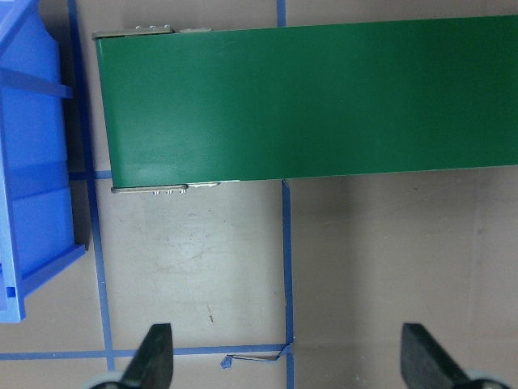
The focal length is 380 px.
Input: Would moving the gripper 15 cm in its pointing direction leave it still before the blue bin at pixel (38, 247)?
Output: Yes.
Input: Is the blue bin on the gripper's right or left side?
Output: Horizontally, the blue bin is offset from the gripper to the left.
